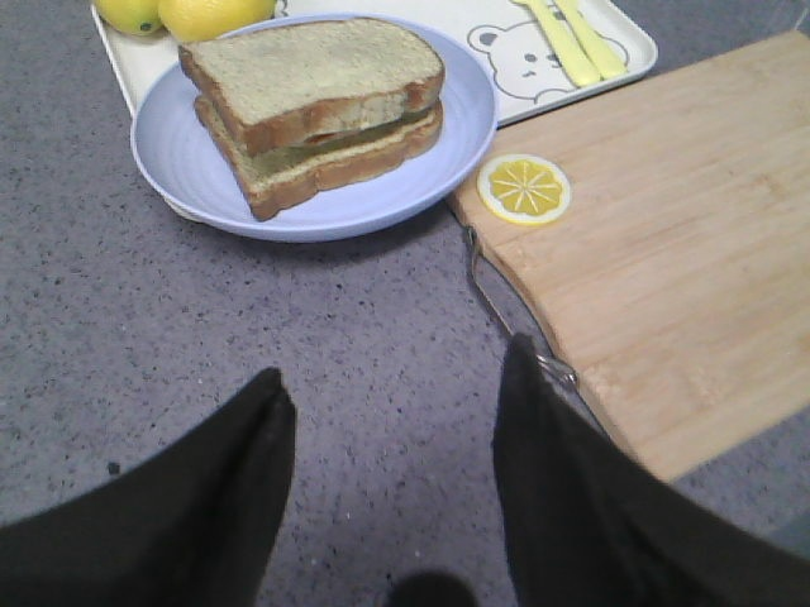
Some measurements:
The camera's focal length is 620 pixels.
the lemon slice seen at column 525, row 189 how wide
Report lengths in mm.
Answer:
60 mm
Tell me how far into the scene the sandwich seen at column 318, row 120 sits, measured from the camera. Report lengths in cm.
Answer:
33.6 cm
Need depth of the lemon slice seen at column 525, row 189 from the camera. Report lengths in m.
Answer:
0.386 m
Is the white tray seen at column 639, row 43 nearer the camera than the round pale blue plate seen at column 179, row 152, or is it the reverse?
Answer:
the round pale blue plate
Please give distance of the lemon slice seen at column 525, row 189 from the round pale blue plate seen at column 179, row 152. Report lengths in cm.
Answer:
22.0 cm
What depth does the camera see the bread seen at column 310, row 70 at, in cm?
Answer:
35.8 cm
